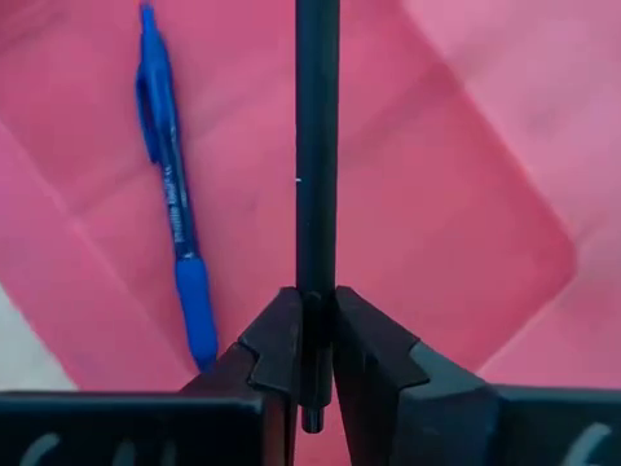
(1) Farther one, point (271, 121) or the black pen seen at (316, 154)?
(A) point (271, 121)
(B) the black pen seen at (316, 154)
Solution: A
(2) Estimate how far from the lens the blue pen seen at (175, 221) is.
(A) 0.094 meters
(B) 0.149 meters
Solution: B
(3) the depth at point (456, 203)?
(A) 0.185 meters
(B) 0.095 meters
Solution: A
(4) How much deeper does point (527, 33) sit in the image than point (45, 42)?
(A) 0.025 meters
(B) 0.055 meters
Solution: B
